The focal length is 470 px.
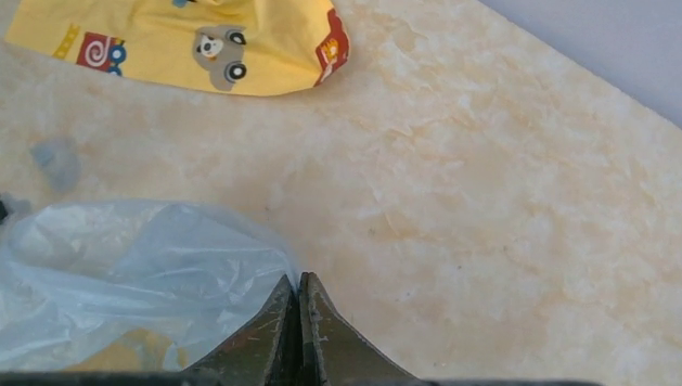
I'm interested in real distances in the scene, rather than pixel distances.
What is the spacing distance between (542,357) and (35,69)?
56.3 centimetres

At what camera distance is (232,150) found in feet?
1.48

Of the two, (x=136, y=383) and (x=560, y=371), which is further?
(x=560, y=371)

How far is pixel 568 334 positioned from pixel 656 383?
0.09 m

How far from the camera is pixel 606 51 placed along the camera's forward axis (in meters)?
0.47

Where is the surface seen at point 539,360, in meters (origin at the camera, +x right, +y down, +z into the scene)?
(0.179, 0.152, 0.427)

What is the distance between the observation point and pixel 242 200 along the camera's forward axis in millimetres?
441

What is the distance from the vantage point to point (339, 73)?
476mm

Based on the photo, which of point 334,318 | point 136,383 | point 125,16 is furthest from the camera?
point 125,16

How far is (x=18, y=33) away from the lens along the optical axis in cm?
46.4

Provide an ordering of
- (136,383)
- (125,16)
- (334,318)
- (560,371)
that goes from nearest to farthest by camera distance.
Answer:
(136,383)
(334,318)
(560,371)
(125,16)

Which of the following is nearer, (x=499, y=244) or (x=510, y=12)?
(x=499, y=244)

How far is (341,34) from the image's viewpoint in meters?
0.47

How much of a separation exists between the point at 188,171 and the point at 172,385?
436 millimetres

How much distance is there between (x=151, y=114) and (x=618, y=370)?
0.50 m

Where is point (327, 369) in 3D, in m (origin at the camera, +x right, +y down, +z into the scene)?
(-0.002, 0.029, 0.075)

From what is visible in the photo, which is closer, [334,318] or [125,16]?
[334,318]

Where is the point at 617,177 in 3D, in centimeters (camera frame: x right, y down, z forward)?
(26.8, -1.5, 47.1)

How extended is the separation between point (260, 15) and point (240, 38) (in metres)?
0.03

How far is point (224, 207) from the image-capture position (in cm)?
43.8

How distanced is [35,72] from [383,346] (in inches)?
17.12

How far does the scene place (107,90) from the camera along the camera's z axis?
0.46 meters

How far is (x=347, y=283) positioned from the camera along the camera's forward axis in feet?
1.41
